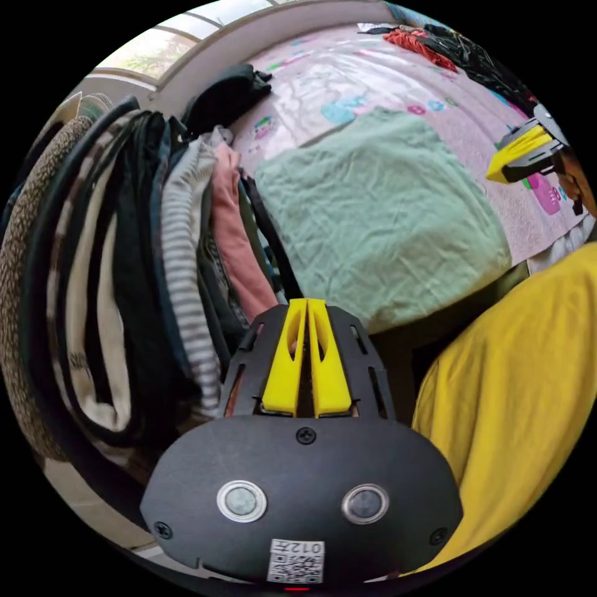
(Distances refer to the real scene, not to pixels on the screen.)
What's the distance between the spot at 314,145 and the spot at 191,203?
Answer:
24.6 centimetres.
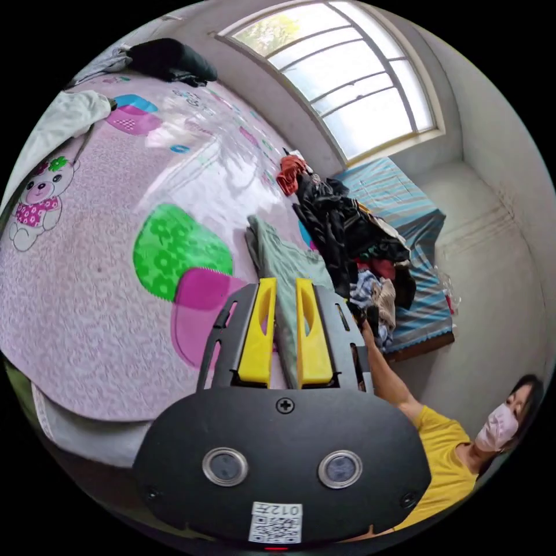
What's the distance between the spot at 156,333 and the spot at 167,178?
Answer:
25.5 centimetres.
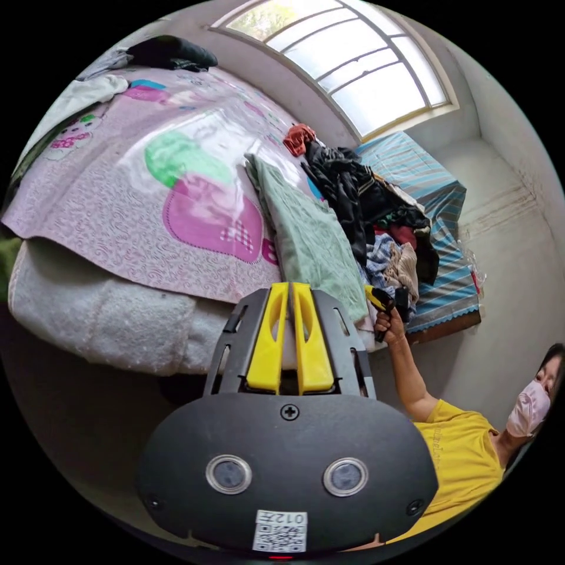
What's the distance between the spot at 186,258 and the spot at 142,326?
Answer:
8.8 centimetres.
